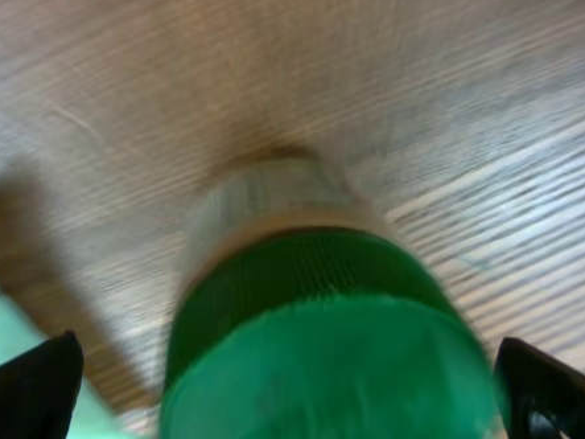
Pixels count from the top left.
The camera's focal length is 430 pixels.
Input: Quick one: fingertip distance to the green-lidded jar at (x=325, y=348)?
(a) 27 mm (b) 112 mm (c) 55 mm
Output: a
